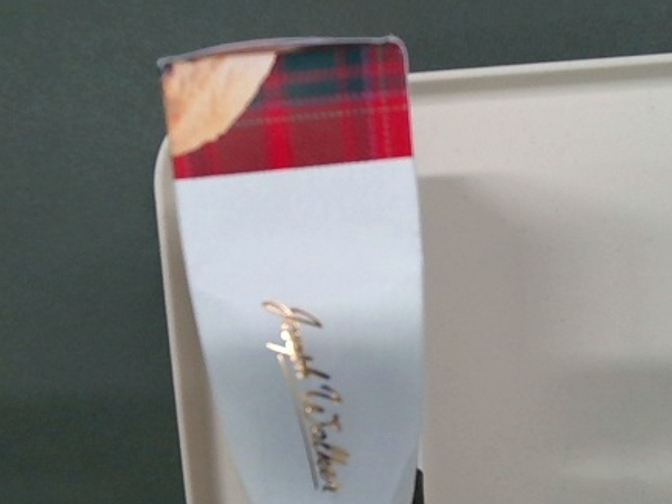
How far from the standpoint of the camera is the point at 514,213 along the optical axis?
0.223m

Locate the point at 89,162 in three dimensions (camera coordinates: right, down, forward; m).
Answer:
(-0.097, -0.035, 0.253)

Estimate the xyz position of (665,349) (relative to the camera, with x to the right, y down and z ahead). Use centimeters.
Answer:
(12.5, 3.7, 21.4)

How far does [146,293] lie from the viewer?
0.825ft

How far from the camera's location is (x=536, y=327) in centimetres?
22.3

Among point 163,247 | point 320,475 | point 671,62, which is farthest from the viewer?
point 163,247

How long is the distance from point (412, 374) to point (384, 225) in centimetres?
2.5

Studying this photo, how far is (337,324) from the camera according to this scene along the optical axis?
9.6 centimetres

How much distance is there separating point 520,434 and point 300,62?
18.0 cm

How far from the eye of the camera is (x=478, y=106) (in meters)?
0.224

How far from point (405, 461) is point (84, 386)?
19.9 cm

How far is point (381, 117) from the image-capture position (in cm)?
9.7

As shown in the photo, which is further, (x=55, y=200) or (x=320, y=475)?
(x=55, y=200)

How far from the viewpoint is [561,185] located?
220mm

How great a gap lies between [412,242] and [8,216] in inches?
8.62

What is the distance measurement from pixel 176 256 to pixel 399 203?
0.545 feet

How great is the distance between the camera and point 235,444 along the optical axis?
0.099 meters

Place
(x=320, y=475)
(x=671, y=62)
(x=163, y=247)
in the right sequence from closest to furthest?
(x=320, y=475) < (x=671, y=62) < (x=163, y=247)

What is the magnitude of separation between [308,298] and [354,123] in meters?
0.029

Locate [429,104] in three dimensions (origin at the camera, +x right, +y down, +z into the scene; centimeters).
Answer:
(3.5, -5.5, 22.7)

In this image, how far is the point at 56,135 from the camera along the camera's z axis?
0.255 meters

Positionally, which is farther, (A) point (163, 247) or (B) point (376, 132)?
(A) point (163, 247)

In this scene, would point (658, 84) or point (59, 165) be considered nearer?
point (658, 84)
